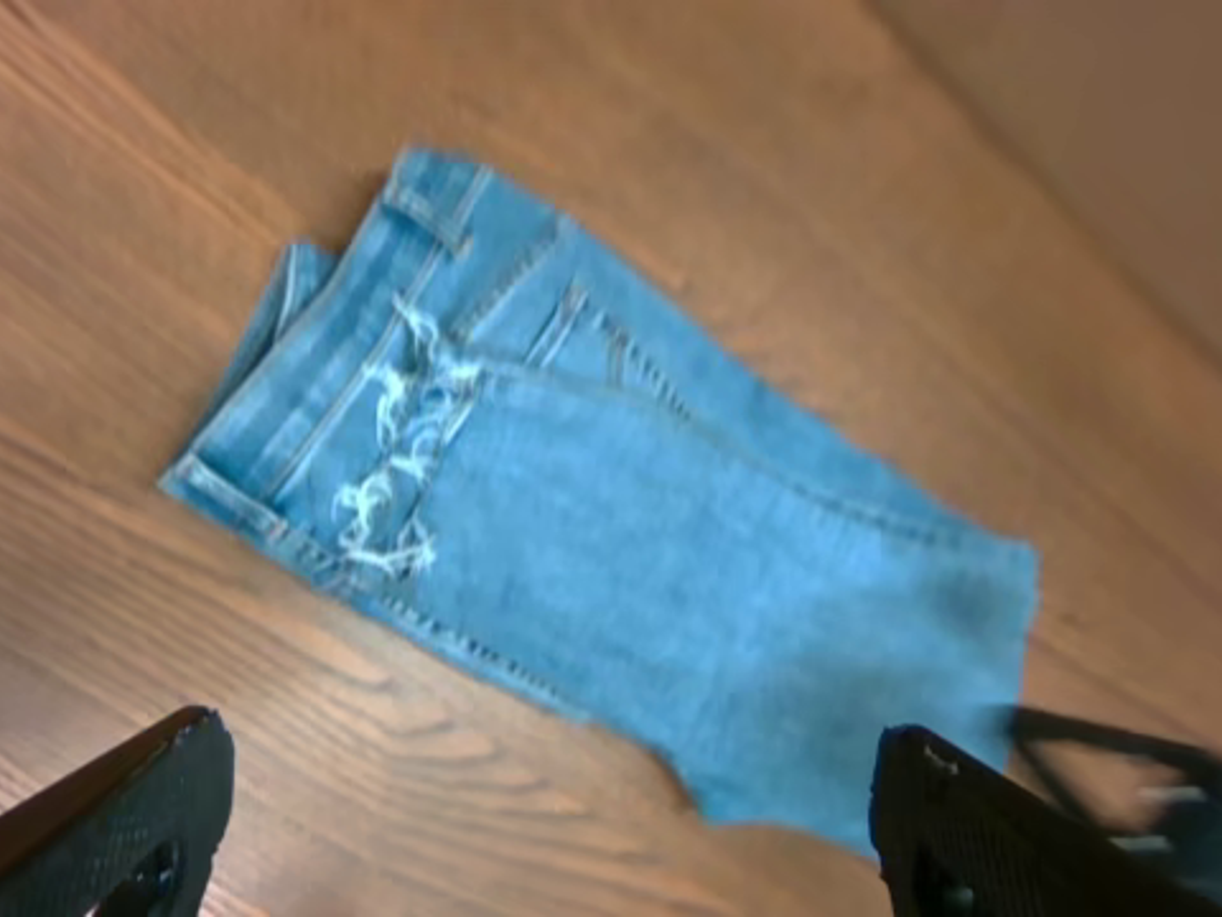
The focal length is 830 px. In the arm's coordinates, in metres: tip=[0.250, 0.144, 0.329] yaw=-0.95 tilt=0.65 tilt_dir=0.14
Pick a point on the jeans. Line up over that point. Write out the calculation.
Jeans: at (490, 444)
Where the gripper would land: (329, 596)
Error right in the image: about 0.080 m
Error up in the image: about 0.079 m
Image right, in the arm's axes = (cos(yaw), sin(yaw)) = (cos(-0.95), sin(-0.95)) = (0.582, -0.813)
Image up, in the arm's axes = (-sin(yaw), cos(yaw)) = (0.813, 0.582)
Move = error right * image right + error up * image up = 0.080 * (0.582, -0.813) + 0.079 * (0.813, 0.582) = (0.111, -0.019) m
Target = tip + move = (0.250, 0.144) + (0.111, -0.019) = (0.361, 0.125) m
Length of the move = sqrt(0.111^2 + (-0.019)^2) = 0.113 m
Lined up to begin with (within 0.02 m)? 0.113 >= 0.02, so no
